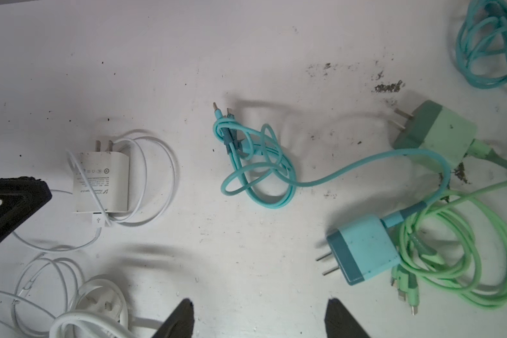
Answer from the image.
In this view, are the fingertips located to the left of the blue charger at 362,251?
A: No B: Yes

B

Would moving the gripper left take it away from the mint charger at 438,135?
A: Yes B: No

A

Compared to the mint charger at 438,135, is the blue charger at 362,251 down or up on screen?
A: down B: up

A

